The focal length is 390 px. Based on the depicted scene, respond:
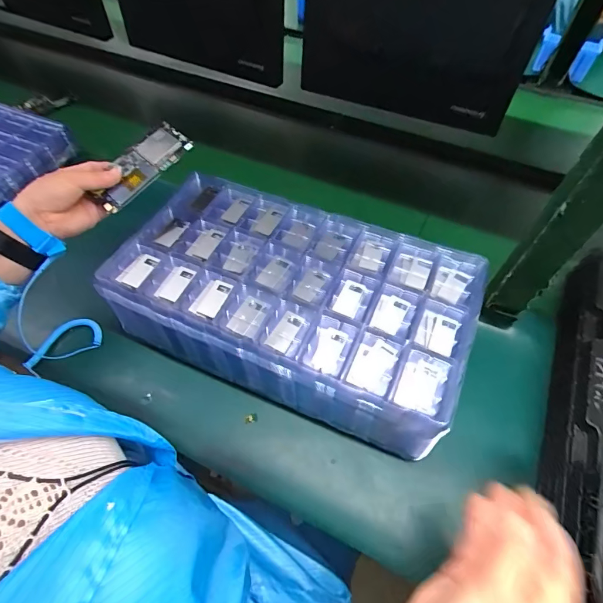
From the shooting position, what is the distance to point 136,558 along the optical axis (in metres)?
0.213

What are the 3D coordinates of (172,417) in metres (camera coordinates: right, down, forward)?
(-0.151, 0.136, 0.452)

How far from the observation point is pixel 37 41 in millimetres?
907

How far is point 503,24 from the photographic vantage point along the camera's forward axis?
1.984 ft

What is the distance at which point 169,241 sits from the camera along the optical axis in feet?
1.506

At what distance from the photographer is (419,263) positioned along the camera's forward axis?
0.445 m

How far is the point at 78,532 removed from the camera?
202 millimetres

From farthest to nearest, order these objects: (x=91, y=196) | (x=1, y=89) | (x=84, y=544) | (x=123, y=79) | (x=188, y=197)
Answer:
(x=123, y=79), (x=1, y=89), (x=188, y=197), (x=91, y=196), (x=84, y=544)

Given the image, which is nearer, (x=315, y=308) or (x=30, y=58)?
(x=315, y=308)

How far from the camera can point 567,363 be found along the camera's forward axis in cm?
46.0

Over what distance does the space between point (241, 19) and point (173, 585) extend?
3.929 feet

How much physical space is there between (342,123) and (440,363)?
611 mm

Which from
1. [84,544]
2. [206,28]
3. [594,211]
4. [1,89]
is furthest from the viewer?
[206,28]

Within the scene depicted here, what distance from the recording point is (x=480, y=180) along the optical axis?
0.769m

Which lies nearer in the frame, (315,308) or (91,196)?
(315,308)

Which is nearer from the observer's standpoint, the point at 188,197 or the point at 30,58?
the point at 188,197

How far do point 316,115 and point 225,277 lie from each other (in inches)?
21.36

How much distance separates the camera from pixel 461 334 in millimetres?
389

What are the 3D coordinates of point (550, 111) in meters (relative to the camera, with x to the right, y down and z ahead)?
(0.526, -0.401, 0.819)

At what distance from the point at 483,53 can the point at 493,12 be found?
0.190 feet

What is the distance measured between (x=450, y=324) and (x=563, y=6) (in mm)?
1181

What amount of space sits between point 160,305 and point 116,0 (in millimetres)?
1091

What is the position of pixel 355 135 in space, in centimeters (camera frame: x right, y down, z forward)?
(11.2, -34.5, 80.6)
